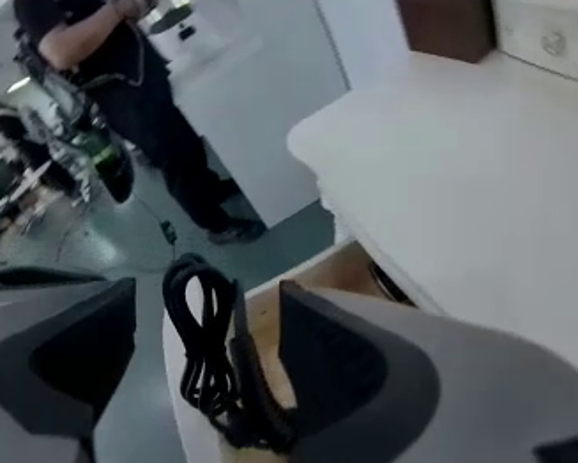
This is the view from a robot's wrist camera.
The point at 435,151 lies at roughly 25.5 centimetres from the camera.
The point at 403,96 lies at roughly 31.6 centimetres from the camera.
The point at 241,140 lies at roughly 94.0 centimetres from the camera.
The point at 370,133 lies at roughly 30.5 centimetres from the camera.
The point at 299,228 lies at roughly 125.9 centimetres from the camera.
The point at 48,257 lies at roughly 189.5 centimetres from the camera.
